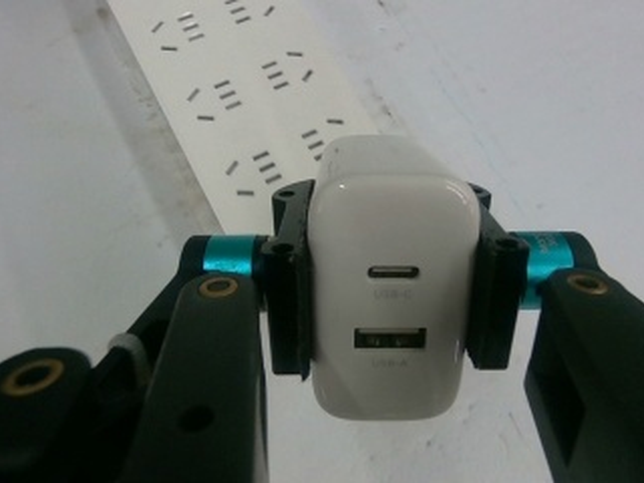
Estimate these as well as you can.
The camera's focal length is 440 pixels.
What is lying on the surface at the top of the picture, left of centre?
A pale strip with dark dashes
How far does the camera sit from the point at (435, 113) (inches)? Tell me briefly.
Around 10 inches.
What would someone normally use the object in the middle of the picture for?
It is normally used to charge phones and other electronic devices.
Work out how far the point at (606, 77) is from the camera's viewpoint. Answer in inches. Tell me briefly.
10 inches or so.
If you measured straight from the strip at pixel (236, 79) to the white USB charger at pixel (391, 290) with a ruler, what would you get (inches)? Tell me briefly.
roughly 6 inches
Work out whether the strip at pixel (236, 79) or the white USB charger at pixel (391, 290) is the more distant one. Tell me briefly.
The more distant is the strip.
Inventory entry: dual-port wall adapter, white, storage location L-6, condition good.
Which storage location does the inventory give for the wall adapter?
The inventory lists its storage location as L-6.
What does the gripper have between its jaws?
It is holding a white USB charger.
